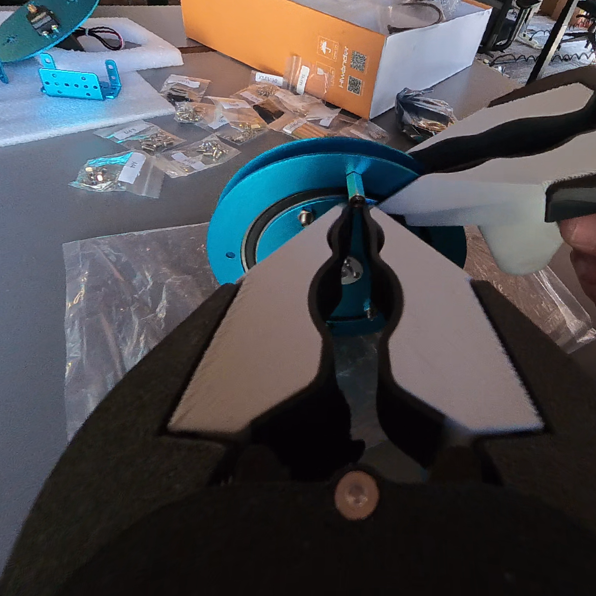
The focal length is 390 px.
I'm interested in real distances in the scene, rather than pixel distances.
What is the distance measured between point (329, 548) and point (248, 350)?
0.127ft

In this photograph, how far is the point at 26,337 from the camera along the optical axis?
0.733ft

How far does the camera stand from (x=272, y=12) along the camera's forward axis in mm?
386

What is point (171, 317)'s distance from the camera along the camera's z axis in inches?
9.23

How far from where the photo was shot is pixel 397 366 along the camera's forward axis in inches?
2.93

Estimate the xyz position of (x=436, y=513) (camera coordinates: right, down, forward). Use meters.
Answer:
(0.018, 0.027, 0.052)

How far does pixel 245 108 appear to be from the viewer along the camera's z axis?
1.221 feet

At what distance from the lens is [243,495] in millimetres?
58

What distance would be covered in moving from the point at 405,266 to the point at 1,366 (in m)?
0.203

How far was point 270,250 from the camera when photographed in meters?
0.168

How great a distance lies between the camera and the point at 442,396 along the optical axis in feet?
0.224

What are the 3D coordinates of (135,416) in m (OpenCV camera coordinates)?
(-0.026, 0.019, 0.074)

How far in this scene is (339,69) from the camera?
0.374m

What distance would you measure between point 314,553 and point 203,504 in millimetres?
16

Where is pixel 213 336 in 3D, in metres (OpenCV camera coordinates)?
(-0.016, 0.007, 0.086)

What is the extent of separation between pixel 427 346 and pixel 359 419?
0.445 feet
